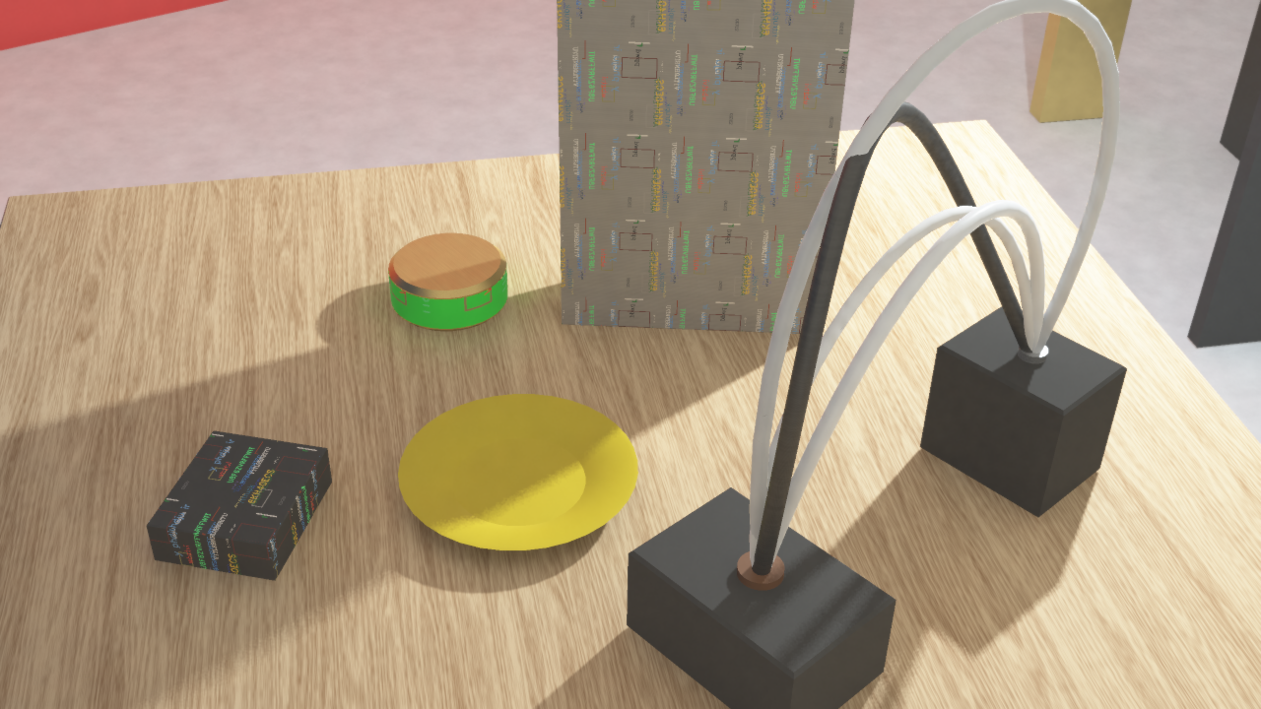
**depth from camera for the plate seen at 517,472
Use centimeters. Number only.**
90.3

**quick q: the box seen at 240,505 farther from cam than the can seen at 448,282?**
No.

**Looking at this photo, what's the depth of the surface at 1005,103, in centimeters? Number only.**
303.7

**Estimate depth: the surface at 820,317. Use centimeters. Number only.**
63.0

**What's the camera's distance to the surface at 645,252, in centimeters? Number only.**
100.0

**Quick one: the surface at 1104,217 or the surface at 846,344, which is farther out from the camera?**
surface at 1104,217

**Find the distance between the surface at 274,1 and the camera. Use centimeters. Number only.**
341.2

